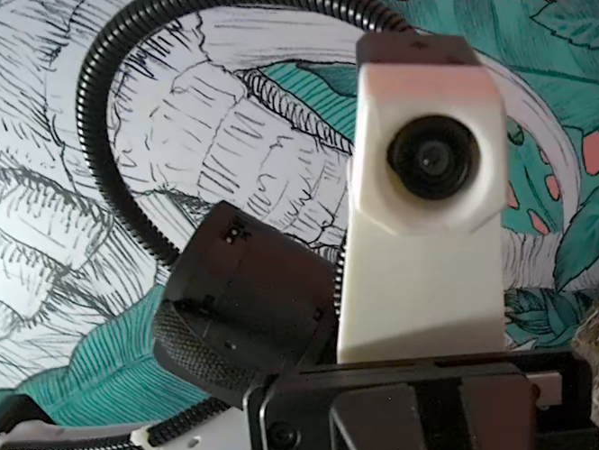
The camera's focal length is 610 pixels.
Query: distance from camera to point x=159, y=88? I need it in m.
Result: 0.742m
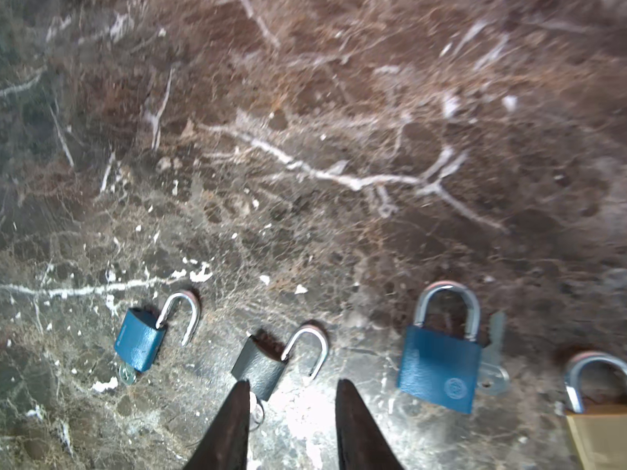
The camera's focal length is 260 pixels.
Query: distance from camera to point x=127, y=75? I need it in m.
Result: 0.250m
